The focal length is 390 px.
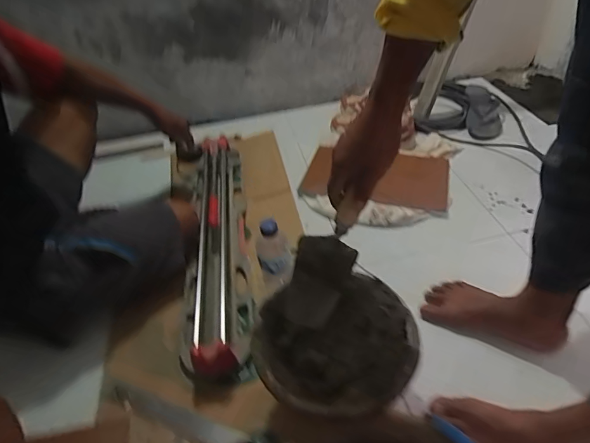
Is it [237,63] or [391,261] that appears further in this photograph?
[237,63]

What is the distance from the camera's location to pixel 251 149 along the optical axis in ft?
4.183

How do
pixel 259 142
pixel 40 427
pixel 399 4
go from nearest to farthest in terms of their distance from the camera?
1. pixel 399 4
2. pixel 40 427
3. pixel 259 142

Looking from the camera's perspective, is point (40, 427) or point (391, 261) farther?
point (391, 261)

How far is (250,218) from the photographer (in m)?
1.080

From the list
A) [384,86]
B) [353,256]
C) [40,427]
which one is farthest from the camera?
[40,427]

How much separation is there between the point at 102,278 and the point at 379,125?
584 millimetres

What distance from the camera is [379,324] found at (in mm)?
630

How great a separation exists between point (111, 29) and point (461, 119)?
1.150m

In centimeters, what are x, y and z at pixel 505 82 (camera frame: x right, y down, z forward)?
(84.9, -56.2, 158.7)

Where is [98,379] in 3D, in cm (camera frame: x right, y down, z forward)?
(-41.0, 32.8, 81.8)

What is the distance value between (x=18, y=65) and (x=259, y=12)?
776mm

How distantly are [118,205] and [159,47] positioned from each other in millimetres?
554

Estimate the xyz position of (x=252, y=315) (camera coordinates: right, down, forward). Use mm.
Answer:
(-88, 195, 817)

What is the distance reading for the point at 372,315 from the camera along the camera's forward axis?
64.0 centimetres

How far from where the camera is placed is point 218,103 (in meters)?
1.415

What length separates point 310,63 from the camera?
1427mm

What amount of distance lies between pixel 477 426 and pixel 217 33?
1318 mm

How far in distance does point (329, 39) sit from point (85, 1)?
769 mm

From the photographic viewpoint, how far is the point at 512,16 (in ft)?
4.979

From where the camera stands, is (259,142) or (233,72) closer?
(259,142)

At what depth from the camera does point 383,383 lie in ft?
1.831

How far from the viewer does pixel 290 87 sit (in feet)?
4.785
